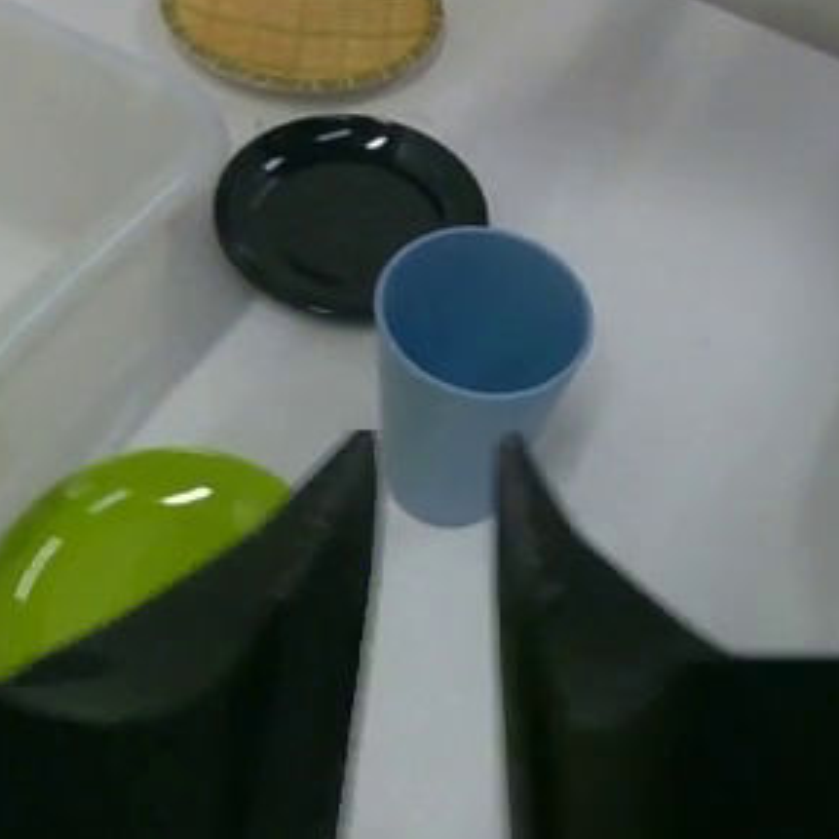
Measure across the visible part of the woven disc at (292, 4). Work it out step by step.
True size ≈ 17.6 cm
Edges: (162, 4), (439, 4)
Apparent size = 439 - 162 = 277 px
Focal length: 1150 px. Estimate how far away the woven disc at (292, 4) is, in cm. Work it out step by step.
Depth = focal length * true size / apparent size = 1150 * 17.6 / 277 = 73.1 cm
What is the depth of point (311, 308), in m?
0.581
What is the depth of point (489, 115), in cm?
71.3
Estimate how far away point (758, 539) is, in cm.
55.2
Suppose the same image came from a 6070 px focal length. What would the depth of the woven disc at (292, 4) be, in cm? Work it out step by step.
Depth = focal length * true size / apparent size = 6070 * 17.6 / 277 = 385.7 cm
